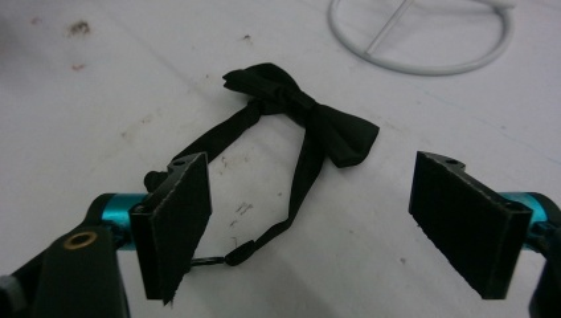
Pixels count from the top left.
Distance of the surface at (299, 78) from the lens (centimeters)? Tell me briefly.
20.4 centimeters from the camera.
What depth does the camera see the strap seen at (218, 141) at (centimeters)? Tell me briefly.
The camera is 17.0 centimeters from the strap seen at (218, 141).
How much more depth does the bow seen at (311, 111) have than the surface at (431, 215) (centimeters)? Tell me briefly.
The bow seen at (311, 111) sits 7.7 centimeters further back.
